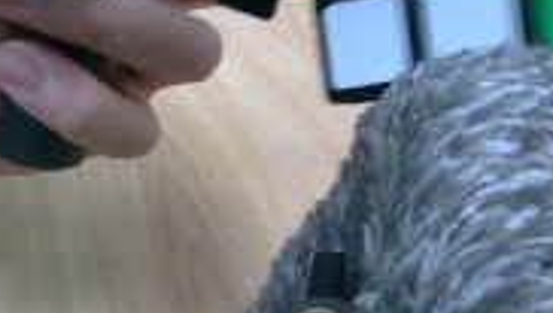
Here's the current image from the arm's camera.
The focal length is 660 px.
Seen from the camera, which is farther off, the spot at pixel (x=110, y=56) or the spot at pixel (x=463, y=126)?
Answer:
the spot at pixel (x=110, y=56)
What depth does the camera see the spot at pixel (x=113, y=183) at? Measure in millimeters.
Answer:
~297 millimeters
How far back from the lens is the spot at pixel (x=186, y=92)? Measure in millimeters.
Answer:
~360 millimeters
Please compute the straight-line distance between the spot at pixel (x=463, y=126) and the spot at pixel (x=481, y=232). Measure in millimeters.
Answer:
~14 millimeters
